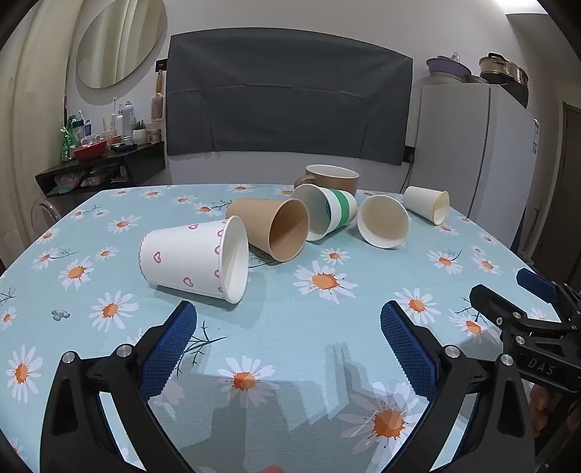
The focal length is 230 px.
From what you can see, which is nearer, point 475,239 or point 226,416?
point 226,416

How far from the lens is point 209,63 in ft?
2.448

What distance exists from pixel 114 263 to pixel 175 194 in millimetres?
250

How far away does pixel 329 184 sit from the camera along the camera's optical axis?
0.367 meters

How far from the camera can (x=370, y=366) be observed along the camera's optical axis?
14.5cm

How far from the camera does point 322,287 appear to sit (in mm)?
225

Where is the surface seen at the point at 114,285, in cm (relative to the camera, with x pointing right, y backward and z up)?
(-18.7, -18.7, -5.2)

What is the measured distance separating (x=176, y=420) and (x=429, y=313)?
9.33 inches

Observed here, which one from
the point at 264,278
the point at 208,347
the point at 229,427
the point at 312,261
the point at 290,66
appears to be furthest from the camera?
the point at 290,66

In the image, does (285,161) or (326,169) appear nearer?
(326,169)

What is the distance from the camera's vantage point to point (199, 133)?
0.898 m

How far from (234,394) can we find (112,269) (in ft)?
0.668

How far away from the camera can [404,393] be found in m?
0.122

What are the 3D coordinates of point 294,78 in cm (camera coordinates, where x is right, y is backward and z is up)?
(1.8, -82.3, 68.3)

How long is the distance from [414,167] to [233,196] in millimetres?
1022

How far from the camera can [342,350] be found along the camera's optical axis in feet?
0.523

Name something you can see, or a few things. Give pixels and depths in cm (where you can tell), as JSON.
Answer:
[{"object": "daisy tablecloth", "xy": [288, 294], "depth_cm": 21.3}, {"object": "green-banded cup", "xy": [325, 212], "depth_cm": 28.1}, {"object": "red-banded cup", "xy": [383, 221], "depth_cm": 30.7}, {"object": "white yellow-rimmed cup", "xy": [428, 204], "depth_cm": 40.2}, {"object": "brown cup", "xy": [277, 229]}, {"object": "brown ceramic mug", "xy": [331, 178], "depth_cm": 36.2}]

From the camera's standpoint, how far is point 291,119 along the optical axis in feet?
2.991
